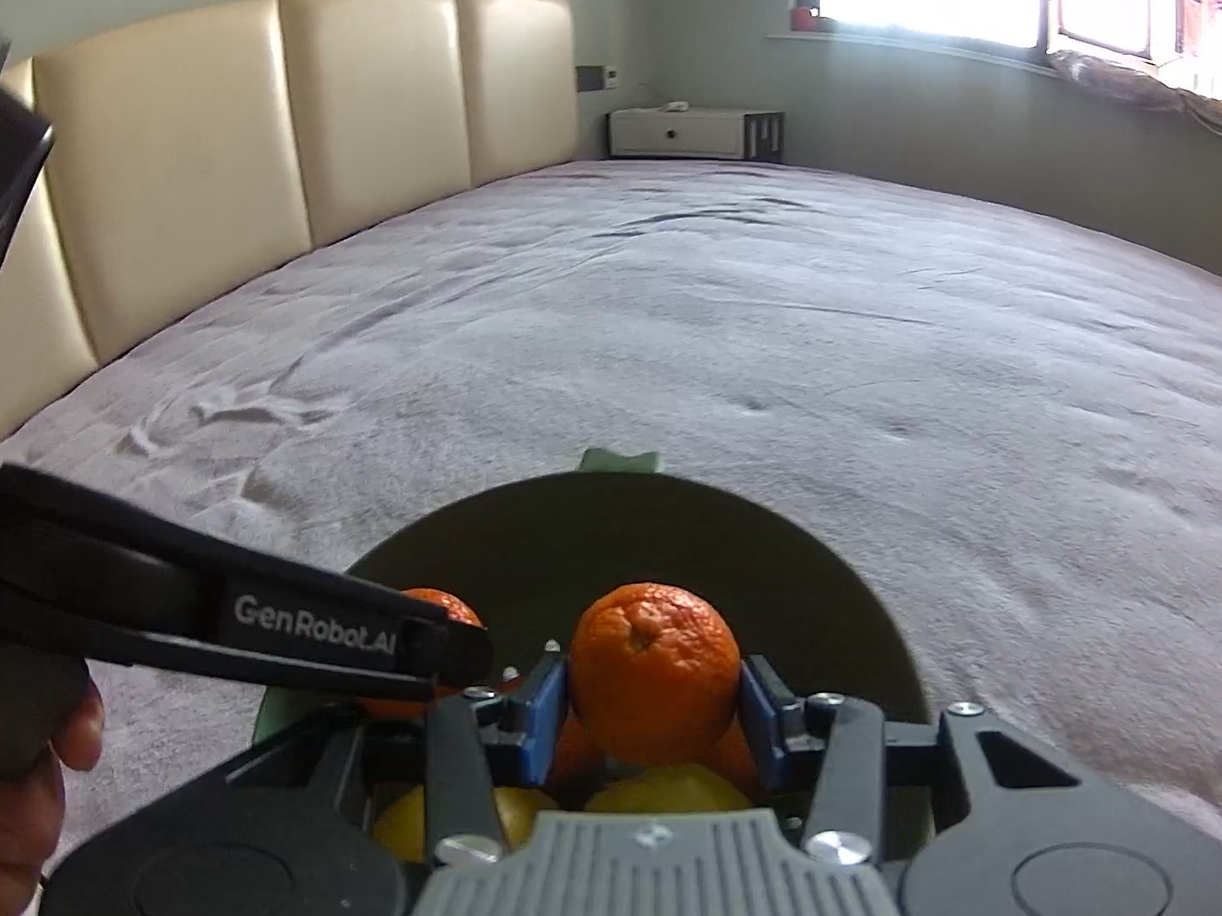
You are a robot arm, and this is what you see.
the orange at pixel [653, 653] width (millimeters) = 36
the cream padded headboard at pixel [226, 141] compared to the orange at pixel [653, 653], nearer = orange
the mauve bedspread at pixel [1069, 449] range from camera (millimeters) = 370
